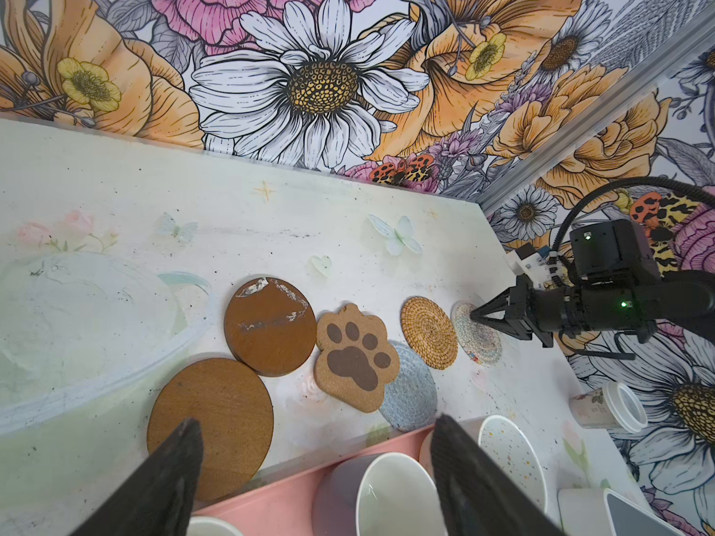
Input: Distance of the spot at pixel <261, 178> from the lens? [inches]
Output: The spot at pixel <261, 178> sits about 18.3 in away.
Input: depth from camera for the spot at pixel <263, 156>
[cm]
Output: The camera is 50.2 cm from the spot at pixel <263, 156>.
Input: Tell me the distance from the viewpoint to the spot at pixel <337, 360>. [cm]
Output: About 37.9 cm.
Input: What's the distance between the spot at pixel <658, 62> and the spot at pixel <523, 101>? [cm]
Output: Close to 23.9 cm.
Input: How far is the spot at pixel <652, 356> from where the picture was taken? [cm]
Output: Estimated at 64.9 cm.
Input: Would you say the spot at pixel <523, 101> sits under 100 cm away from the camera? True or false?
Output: True
